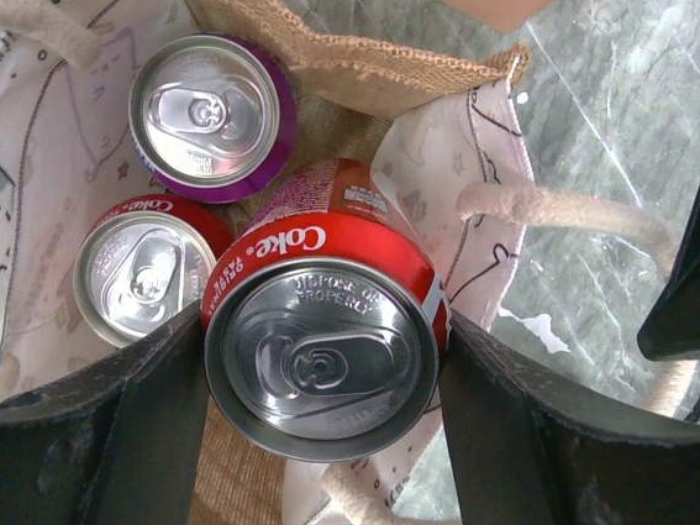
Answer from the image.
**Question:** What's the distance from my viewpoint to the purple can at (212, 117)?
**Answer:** 17.1 centimetres

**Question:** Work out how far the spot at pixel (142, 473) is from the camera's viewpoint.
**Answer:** 8.9 centimetres

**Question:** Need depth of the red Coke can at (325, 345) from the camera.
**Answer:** 11.5 centimetres

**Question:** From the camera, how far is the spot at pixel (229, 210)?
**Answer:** 21.2 centimetres

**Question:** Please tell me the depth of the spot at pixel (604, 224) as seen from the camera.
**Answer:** 15.9 centimetres

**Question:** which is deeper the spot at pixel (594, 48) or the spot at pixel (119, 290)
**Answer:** The spot at pixel (594, 48)

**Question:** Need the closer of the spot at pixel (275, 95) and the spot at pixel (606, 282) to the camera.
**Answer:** The spot at pixel (275, 95)

